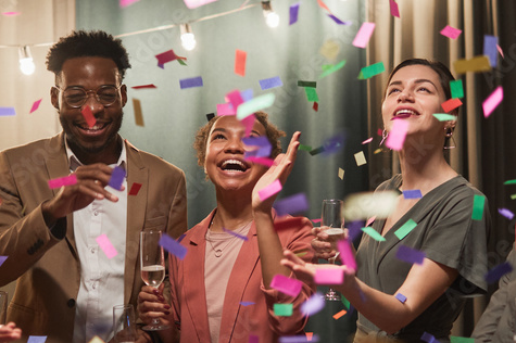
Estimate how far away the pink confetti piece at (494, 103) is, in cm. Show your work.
Edges: (503, 89), (482, 112)
Physical span ≈ 14.4 cm
Span in pixels = √((503 − 482)² + (112 − 89)²) = 31 px
Focal length ≈ 760 px
Distance from the camera = focal length × physical span / span in pixels = 760 × 14.4 / 31 = 353.0 cm
